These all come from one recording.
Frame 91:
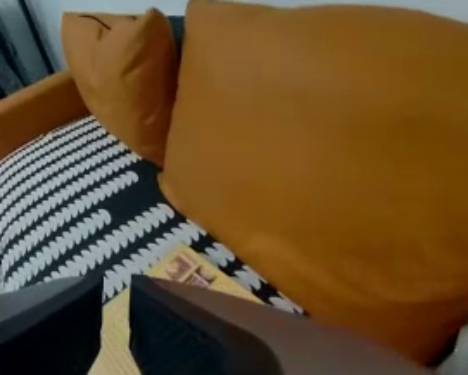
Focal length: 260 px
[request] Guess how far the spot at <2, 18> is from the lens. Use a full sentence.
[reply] The range from the camera to the spot at <2, 18> is 48.8 inches.
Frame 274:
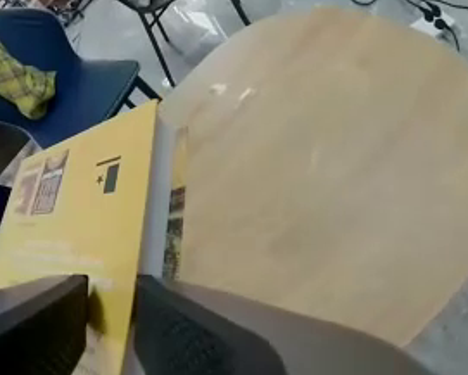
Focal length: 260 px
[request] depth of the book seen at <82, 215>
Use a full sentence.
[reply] The camera is separated from the book seen at <82, 215> by 4.3 inches.
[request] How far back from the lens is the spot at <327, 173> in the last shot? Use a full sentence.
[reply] The estimated depth of the spot at <327, 173> in the last shot from the camera is 12.8 inches.
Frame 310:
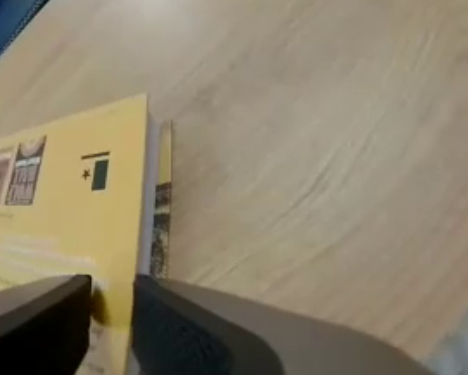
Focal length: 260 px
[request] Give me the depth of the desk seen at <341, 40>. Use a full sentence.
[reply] Along the camera's viewing axis, the desk seen at <341, 40> is 5.6 inches out.
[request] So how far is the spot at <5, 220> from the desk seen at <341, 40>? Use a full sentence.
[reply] Going straight from the spot at <5, 220> to the desk seen at <341, 40> covers 8.8 inches.
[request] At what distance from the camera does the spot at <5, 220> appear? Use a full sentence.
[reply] The image puts the spot at <5, 220> at a depth of 4.6 inches.
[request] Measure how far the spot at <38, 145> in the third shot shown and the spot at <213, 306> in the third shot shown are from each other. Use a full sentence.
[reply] The spot at <38, 145> in the third shot shown and the spot at <213, 306> in the third shot shown are 5.4 inches apart.
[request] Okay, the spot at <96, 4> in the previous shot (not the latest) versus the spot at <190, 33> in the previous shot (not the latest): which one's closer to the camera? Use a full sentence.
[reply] Between the spot at <190, 33> in the previous shot (not the latest) and the spot at <96, 4> in the previous shot (not the latest), the nearer to the camera turns out to be the spot at <190, 33> in the previous shot (not the latest).
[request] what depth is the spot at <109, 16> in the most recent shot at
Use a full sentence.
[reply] The estimated depth of the spot at <109, 16> in the most recent shot from the camera is 7.7 inches.
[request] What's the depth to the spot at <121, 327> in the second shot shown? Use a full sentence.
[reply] The z-distance from the camera to the spot at <121, 327> in the second shot shown is 3.9 inches.
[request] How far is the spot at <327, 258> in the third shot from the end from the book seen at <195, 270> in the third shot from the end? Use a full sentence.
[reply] Going straight from the spot at <327, 258> in the third shot from the end to the book seen at <195, 270> in the third shot from the end covers 6.9 inches.
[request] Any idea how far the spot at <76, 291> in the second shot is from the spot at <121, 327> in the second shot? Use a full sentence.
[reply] A string stretched from the spot at <76, 291> in the second shot to the spot at <121, 327> in the second shot would measure 1.0 inches.
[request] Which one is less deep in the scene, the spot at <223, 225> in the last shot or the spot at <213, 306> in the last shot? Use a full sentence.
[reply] Between the spot at <223, 225> in the last shot and the spot at <213, 306> in the last shot, the one more in the foreground is the spot at <213, 306> in the last shot.
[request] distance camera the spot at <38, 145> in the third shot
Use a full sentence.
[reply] The distance from the camera to the spot at <38, 145> in the third shot comes out to 5.1 inches.
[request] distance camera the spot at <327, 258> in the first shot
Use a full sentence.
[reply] The image puts the spot at <327, 258> in the first shot at a depth of 12.3 inches.
